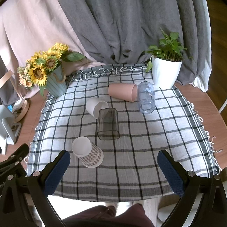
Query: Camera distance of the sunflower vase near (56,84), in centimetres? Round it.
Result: 47 centimetres, roughly.
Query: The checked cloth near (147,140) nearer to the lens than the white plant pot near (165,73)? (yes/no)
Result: yes
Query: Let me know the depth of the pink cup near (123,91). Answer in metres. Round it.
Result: Its depth is about 0.40 metres.
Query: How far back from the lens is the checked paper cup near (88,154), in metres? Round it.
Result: I'd estimate 0.24 metres.
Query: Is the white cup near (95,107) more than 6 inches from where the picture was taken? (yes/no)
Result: yes
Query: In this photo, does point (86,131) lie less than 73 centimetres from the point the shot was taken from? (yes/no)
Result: yes
